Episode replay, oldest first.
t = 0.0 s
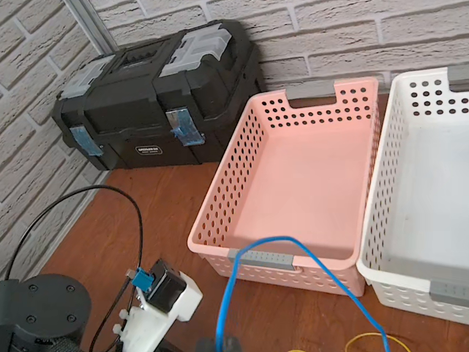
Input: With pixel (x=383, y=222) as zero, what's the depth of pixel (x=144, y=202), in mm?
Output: 249
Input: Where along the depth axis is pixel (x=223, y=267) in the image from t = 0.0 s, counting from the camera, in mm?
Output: 490
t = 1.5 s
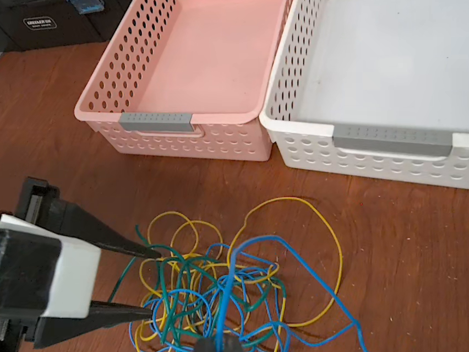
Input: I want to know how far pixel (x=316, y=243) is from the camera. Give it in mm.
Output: 335
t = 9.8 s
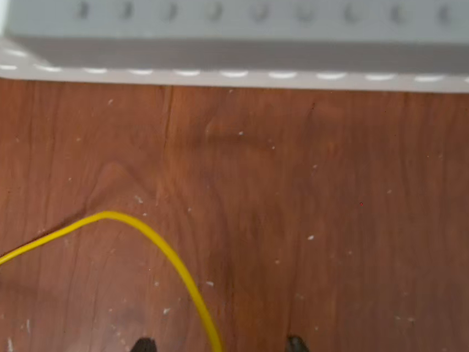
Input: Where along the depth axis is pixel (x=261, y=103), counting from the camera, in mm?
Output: 132
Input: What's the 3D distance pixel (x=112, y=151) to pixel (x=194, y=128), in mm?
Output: 30
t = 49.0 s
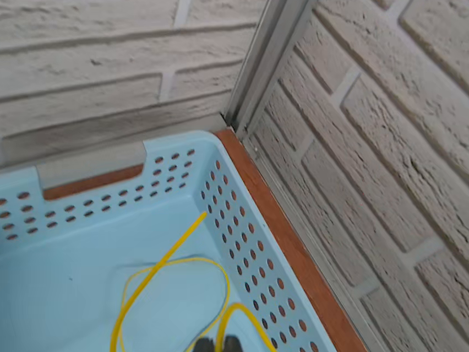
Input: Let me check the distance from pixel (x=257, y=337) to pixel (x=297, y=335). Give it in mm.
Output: 51
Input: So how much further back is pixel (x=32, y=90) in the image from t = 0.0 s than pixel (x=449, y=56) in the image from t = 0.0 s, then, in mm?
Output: 170
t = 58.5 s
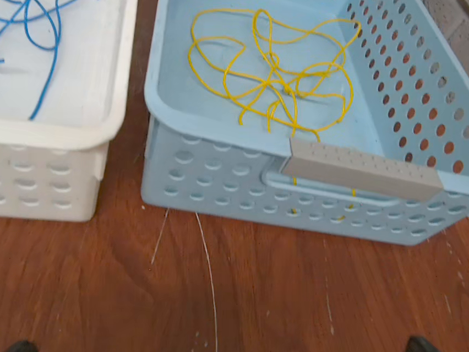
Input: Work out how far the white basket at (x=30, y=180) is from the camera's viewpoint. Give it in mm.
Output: 157
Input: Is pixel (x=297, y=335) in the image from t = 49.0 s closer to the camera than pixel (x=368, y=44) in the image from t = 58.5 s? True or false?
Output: true
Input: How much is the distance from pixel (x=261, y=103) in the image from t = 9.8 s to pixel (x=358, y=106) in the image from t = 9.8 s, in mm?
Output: 35
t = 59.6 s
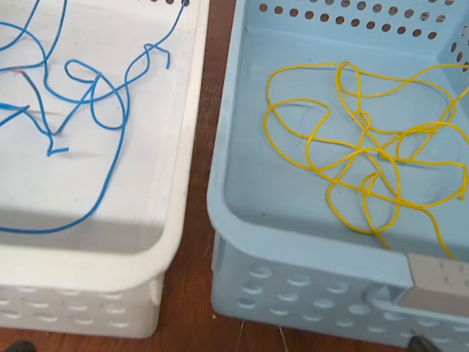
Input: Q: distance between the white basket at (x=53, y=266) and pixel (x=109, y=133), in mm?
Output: 146
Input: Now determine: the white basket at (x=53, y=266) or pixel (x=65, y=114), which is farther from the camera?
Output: pixel (x=65, y=114)
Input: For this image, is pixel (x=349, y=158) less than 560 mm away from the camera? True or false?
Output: true
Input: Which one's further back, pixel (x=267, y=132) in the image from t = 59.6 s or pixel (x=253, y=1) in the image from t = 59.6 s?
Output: pixel (x=253, y=1) in the image from t = 59.6 s
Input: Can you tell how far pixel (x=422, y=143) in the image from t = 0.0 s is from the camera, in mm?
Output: 522
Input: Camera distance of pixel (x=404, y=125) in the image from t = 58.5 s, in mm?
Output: 298
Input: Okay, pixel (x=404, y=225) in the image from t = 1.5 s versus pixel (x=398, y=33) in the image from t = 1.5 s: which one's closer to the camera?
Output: pixel (x=404, y=225) in the image from t = 1.5 s
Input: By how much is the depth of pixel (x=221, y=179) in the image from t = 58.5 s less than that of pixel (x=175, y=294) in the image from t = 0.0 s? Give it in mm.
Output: 153
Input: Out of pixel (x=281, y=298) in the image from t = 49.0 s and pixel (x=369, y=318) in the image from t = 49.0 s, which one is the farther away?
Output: pixel (x=369, y=318) in the image from t = 49.0 s
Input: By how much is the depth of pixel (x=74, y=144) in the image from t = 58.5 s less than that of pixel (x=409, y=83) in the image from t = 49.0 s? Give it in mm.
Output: 182
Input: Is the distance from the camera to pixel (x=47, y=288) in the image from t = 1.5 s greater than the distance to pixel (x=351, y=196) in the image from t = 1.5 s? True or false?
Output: false
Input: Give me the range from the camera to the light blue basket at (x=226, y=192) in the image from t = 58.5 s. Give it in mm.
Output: 196
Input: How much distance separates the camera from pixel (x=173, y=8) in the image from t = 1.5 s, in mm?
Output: 544
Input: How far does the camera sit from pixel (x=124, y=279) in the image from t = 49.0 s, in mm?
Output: 313
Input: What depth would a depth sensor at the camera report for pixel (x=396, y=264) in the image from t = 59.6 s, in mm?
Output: 116
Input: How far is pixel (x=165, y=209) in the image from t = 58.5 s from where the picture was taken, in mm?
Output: 218
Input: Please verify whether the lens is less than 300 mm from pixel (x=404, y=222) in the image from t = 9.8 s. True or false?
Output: true
